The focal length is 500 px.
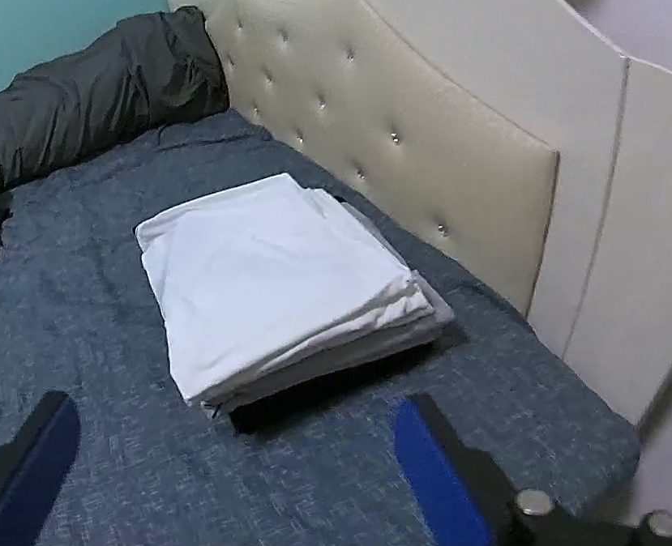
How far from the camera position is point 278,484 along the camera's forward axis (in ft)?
1.334

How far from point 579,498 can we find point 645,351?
0.143m

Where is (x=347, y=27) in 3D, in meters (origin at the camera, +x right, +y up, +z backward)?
(0.027, 0.331, -0.623)

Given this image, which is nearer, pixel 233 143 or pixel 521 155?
pixel 521 155

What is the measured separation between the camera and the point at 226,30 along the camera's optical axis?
951 mm

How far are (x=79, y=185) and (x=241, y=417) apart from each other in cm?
74.1

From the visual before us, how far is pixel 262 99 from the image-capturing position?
948 millimetres

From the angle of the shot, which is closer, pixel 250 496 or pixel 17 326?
pixel 250 496

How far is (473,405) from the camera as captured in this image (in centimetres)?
44.3

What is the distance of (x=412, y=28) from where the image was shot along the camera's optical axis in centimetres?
53.0

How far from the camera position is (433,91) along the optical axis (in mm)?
543

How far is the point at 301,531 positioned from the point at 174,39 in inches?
40.42

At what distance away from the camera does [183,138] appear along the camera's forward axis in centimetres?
103.7

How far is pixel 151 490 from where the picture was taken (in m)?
0.415

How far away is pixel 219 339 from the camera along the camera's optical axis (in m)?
0.419

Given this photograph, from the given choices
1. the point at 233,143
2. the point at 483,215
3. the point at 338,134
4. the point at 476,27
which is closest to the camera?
the point at 476,27

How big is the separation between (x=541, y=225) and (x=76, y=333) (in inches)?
23.46

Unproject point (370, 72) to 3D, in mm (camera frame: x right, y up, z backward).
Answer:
(54, 263, -624)

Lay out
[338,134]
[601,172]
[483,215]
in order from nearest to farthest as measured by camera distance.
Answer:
1. [601,172]
2. [483,215]
3. [338,134]

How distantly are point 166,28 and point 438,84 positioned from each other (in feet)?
2.525

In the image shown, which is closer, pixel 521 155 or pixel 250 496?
pixel 250 496

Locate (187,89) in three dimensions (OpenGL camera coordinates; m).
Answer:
(-0.320, 0.414, -1.027)

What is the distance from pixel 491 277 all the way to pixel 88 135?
912 millimetres
